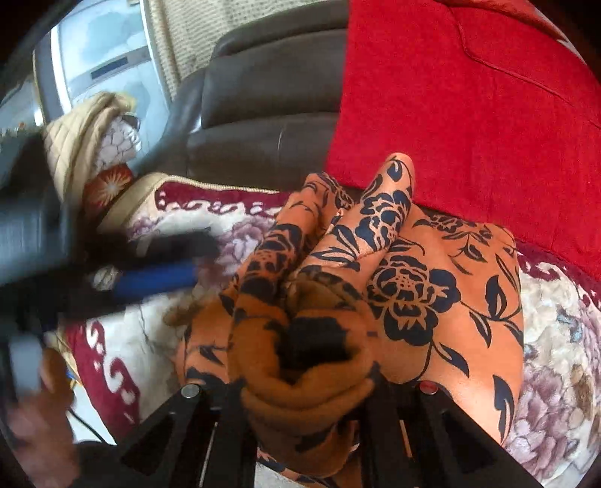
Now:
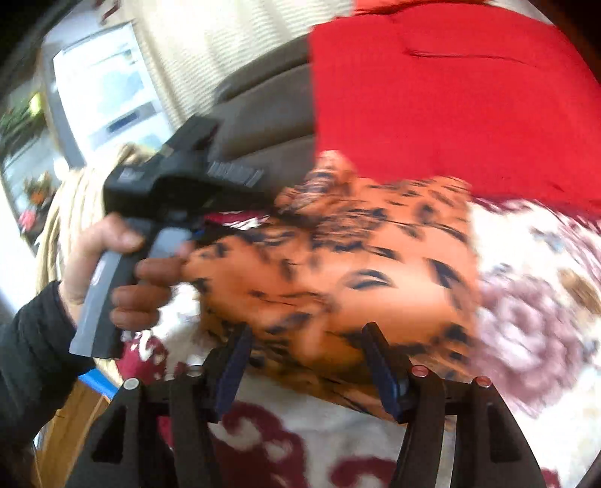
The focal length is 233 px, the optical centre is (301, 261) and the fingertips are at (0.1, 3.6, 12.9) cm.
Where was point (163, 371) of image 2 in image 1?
[137, 416]
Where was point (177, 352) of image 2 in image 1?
[150, 396]
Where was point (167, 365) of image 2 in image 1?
[140, 409]
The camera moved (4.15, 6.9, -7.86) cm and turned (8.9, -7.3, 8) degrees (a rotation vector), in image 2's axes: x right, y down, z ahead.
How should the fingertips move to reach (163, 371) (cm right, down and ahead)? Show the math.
Match in image 1: (137, 416)
Lens distortion: too large to triangulate
Depth ≈ 24.9 cm
Right of the camera ≈ -18.6 cm
Down from the camera ≈ 14.9 cm
From the fingertips = (right, down, depth) - fingertips = (-18.6, 14.9, 24.9) - (0.1, 3.6, 12.9) = (-18.7, 11.3, 12.0) cm
Between the fingers? no
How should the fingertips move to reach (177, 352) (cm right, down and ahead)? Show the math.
Match in image 1: (150, 396)
Lens distortion: too large to triangulate
Depth ≈ 26.7 cm
Right of the camera ≈ -16.9 cm
Down from the camera ≈ 12.4 cm
From the fingertips = (right, down, depth) - fingertips = (-16.9, 12.4, 26.7) - (0.1, 3.6, 12.9) = (-17.0, 8.8, 13.8) cm
Between the fingers? no
